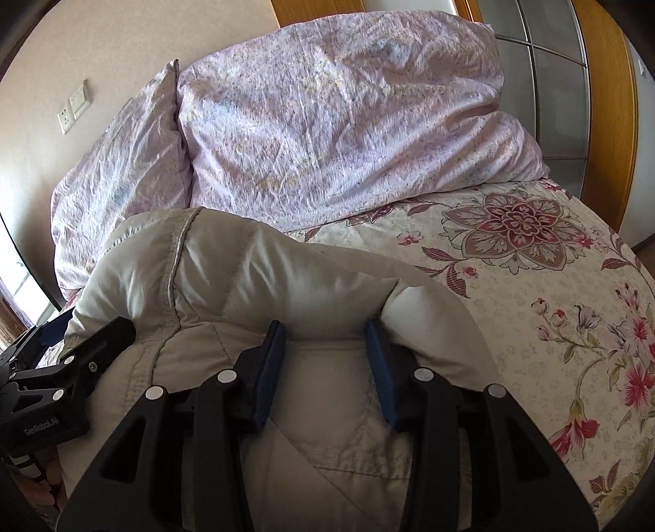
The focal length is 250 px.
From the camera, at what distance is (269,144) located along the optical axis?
29.9cm

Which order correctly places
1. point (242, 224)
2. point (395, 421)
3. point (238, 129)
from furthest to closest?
point (238, 129), point (242, 224), point (395, 421)

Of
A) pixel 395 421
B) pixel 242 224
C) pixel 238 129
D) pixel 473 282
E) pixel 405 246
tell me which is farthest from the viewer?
pixel 238 129

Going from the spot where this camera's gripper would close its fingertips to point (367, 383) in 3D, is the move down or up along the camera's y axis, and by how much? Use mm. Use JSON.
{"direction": "down", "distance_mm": 19}

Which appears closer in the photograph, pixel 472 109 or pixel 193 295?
pixel 193 295

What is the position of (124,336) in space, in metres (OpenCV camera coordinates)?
(-0.109, 0.038, 0.100)

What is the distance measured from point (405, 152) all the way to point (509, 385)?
265 mm

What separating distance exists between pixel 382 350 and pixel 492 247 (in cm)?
19.2

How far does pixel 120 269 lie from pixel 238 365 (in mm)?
105

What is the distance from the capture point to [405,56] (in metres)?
0.244

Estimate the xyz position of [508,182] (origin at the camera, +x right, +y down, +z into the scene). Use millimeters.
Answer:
(275, -127, 294)

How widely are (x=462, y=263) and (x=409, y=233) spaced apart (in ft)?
0.232

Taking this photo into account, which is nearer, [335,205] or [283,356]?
[283,356]

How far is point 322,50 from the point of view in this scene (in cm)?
24.5

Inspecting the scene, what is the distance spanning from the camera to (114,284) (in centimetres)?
11.4

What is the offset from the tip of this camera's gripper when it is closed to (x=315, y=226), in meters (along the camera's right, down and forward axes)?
(-0.016, -0.086, 0.188)

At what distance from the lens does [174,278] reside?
0.111 meters

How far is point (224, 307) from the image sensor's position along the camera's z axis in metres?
0.115

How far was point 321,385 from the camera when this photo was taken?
10.9 cm

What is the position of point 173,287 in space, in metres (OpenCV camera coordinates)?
(-0.077, 0.011, 0.111)

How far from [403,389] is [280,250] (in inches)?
3.31

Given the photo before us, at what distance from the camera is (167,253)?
11.7cm

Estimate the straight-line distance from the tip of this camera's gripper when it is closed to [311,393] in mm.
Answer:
33

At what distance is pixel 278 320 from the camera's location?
0.118 metres

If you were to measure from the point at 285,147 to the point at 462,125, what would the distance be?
23.3 cm

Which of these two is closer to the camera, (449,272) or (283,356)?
(283,356)

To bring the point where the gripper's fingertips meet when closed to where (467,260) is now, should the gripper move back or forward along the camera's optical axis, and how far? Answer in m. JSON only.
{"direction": "forward", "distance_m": 0.079}
